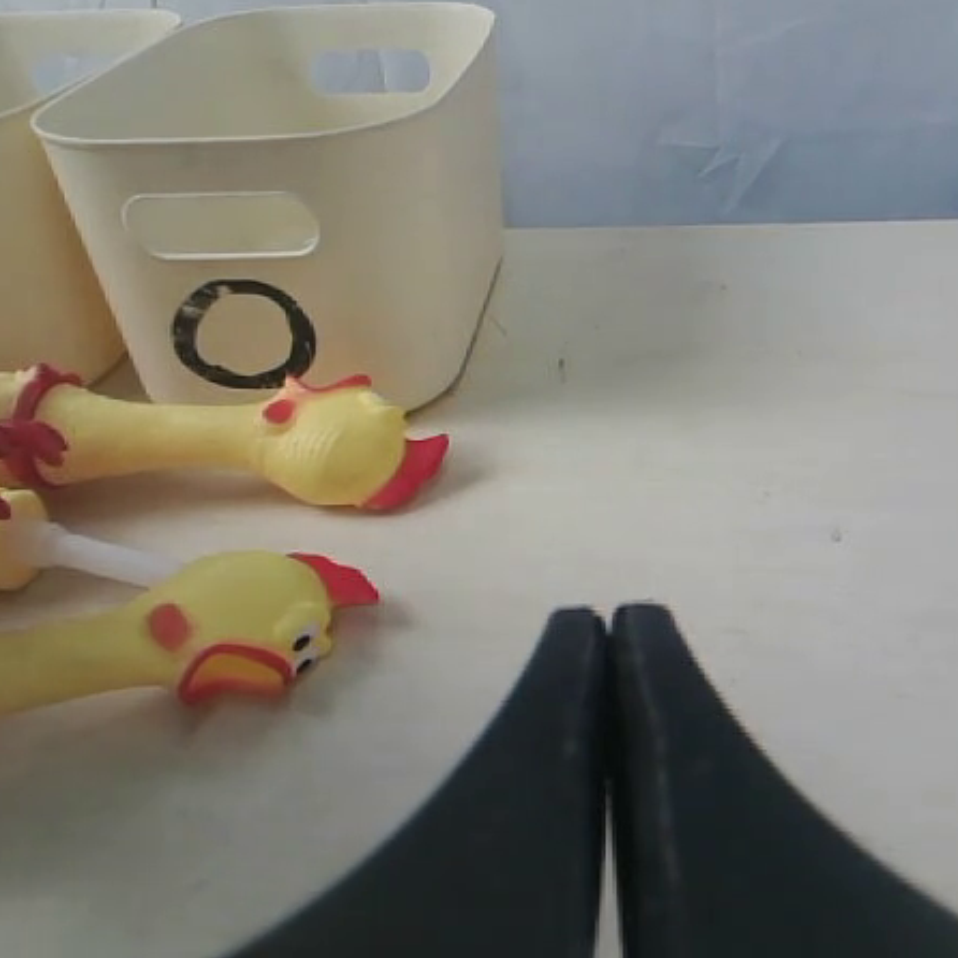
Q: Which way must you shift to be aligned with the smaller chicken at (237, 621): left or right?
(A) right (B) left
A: (B)
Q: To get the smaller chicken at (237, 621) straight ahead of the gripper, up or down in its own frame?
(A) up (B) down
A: (B)
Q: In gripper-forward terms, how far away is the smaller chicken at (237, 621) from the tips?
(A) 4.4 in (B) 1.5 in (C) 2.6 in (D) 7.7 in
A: (D)
